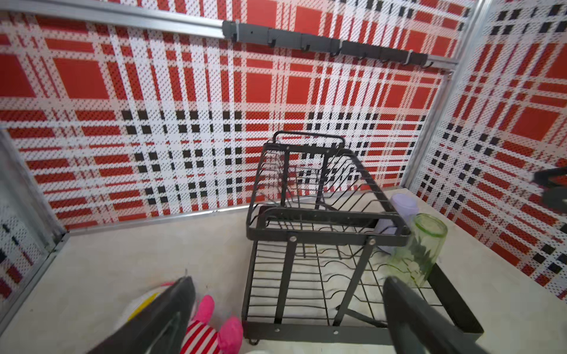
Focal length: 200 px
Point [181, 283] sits 8.6cm from the camera.
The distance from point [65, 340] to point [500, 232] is 108.1cm.
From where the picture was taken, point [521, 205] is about 57.4cm away.
